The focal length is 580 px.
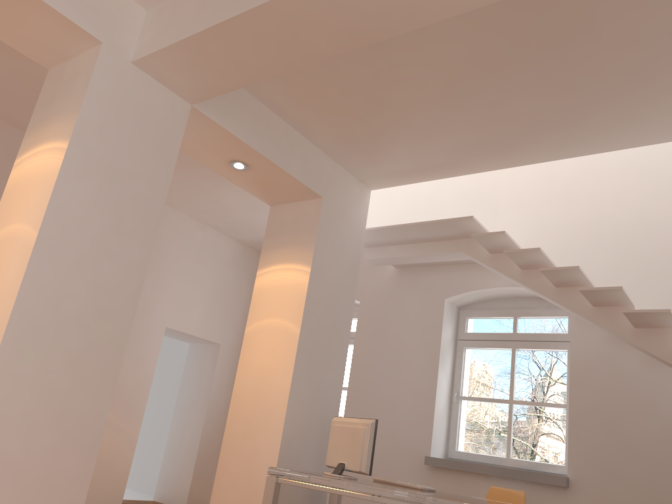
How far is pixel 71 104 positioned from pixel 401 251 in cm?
350

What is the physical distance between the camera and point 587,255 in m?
5.54

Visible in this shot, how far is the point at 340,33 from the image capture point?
122 inches

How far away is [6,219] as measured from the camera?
3.40 m

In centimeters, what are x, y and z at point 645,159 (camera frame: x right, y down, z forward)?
(294, -88, 554)

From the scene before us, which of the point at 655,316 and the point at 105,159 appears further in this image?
the point at 655,316

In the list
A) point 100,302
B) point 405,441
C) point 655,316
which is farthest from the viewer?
point 405,441

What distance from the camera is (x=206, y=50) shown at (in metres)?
3.40

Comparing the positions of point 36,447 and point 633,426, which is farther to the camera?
point 633,426

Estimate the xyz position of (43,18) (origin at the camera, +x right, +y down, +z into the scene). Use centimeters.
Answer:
(-168, -134, 334)

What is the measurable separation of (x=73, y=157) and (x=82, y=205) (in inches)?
10.6

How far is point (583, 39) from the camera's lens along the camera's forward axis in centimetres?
341

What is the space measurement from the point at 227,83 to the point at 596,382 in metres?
3.97

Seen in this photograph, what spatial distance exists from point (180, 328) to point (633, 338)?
4.91 metres

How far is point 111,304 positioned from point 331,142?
239 centimetres

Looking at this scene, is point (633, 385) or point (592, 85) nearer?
point (592, 85)

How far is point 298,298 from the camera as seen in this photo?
4.88m

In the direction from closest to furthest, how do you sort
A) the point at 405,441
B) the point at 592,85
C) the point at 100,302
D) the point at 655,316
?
the point at 100,302, the point at 592,85, the point at 655,316, the point at 405,441

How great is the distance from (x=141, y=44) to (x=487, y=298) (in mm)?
4316

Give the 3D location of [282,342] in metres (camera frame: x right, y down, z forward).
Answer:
(-0.44, 0.75, 4.82)

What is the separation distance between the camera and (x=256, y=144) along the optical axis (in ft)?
14.8

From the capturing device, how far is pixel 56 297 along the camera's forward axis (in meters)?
3.14

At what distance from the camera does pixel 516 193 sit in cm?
621
